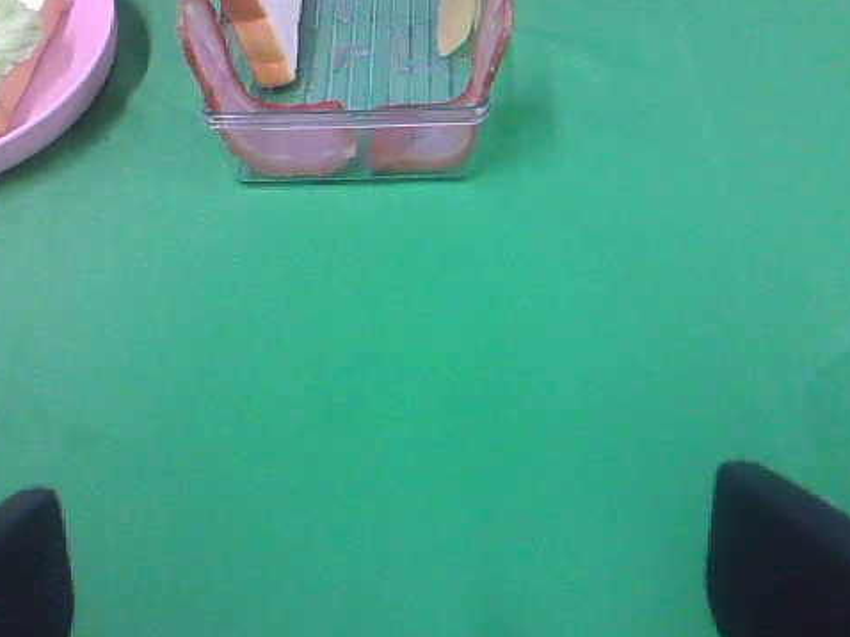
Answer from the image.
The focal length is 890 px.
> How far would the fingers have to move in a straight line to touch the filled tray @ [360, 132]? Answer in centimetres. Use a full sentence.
The distance from the fingertips to the filled tray @ [360, 132] is 30.4 cm.
